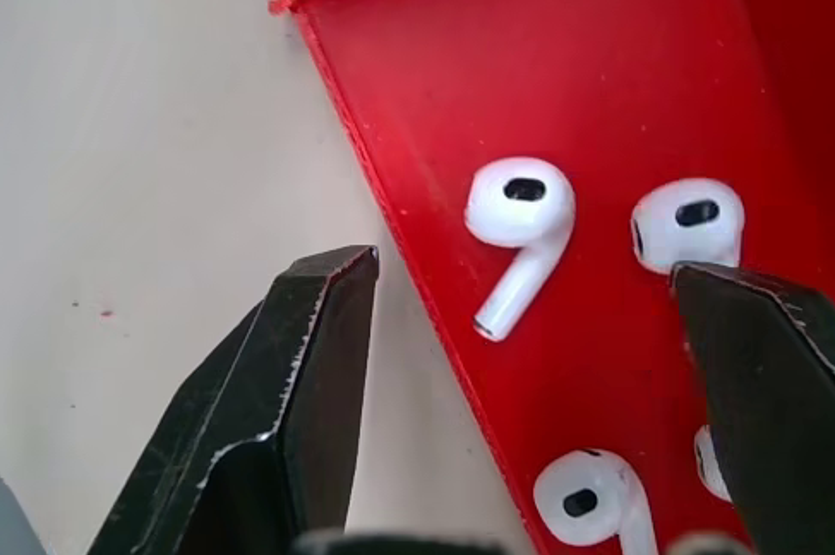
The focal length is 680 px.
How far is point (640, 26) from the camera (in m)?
0.113
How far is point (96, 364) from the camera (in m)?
0.120
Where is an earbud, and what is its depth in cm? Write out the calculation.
Position in the image: (518, 199)
Edge pixels: (520, 158), (520, 317)
Apparent size = 317 - 158 = 159 px
Physical size ~ 2.6 cm
Distance from the camera = focal length * physical size / apparent size = 680 * 2.6 / 159 = 11.1 cm
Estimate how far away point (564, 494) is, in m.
0.109
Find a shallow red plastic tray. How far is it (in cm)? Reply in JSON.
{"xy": [630, 2], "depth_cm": 11.3}
